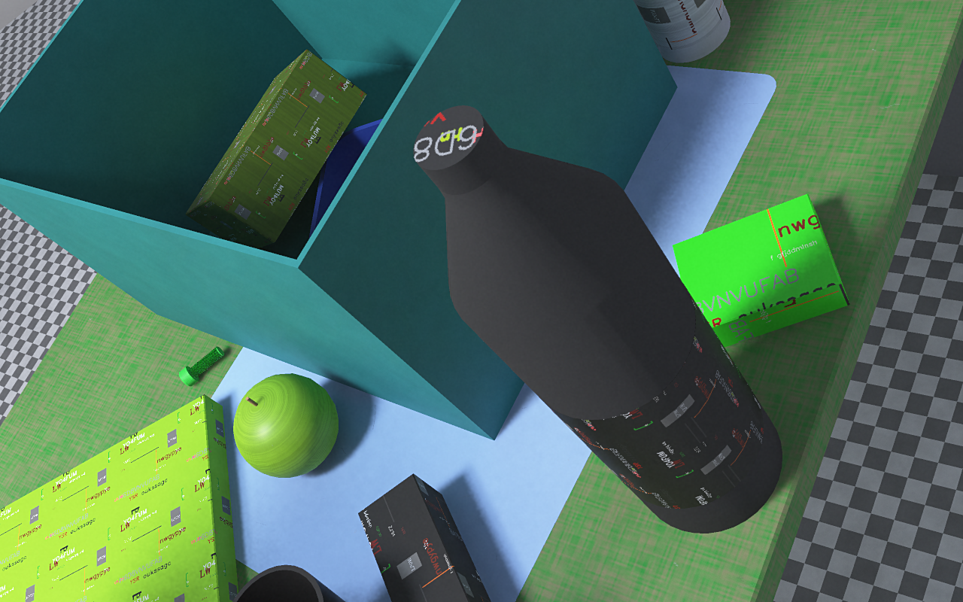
Seen from the camera, pixel (4, 542) lies at a depth of 85 centimetres.
Along the camera's viewing axis, the box @ (277, 153) is 84 centimetres out.
The bottle @ (599, 324) has a depth from the camera of 43 centimetres.
As for the bolt @ (200, 367) and pixel (675, 454), the farther away is the bolt @ (200, 367).
The image puts pixel (308, 281) at a depth of 55 centimetres.
